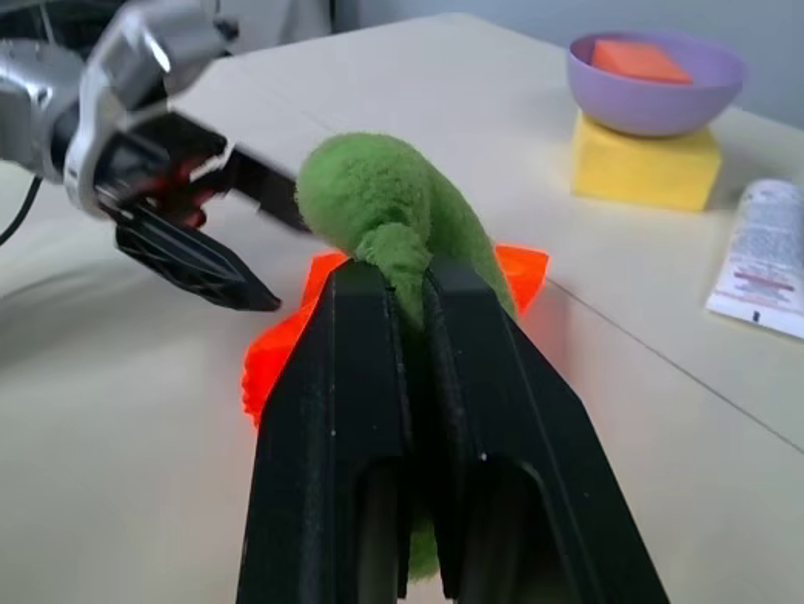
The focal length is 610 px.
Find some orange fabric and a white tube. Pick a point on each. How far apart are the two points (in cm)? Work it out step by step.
Orange fabric: at (641, 60), depth ≈ 49.7 cm
White tube: at (764, 281), depth ≈ 38.8 cm
Gap across the image ≈ 17.4 cm
Depth gap = 49.7 - 38.8 = 10.9 cm
Straight-line distance = √(gap across the image² + depth gap²) = √(17.4² + 10.9²) = 20.5 cm
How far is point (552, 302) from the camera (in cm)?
39.1
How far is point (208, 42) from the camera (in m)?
0.252
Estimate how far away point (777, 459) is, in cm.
29.6
